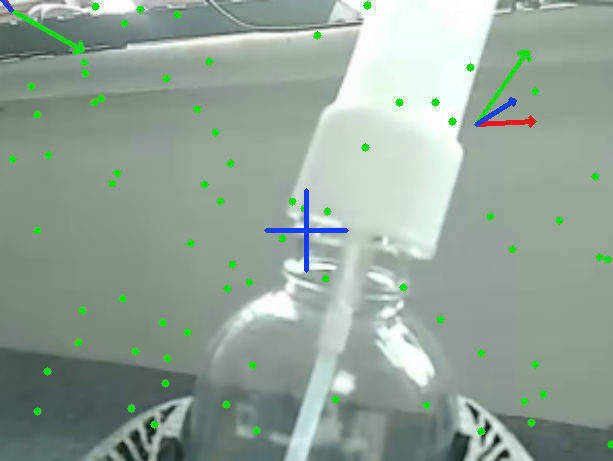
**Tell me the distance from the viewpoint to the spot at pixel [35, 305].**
roughly 637 mm

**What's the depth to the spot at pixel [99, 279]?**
roughly 595 mm

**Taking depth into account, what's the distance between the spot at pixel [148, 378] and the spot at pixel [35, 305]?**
roughly 144 mm

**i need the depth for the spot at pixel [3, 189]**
roughly 611 mm

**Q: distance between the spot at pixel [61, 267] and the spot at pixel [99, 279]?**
roughly 42 mm

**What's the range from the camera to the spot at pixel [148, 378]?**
roughly 579 mm

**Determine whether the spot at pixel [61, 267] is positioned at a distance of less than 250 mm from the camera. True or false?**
false

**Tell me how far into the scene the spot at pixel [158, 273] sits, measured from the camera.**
roughly 567 mm

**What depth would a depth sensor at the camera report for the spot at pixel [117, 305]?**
roughly 596 mm

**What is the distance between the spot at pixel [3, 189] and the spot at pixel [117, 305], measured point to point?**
roughly 146 mm

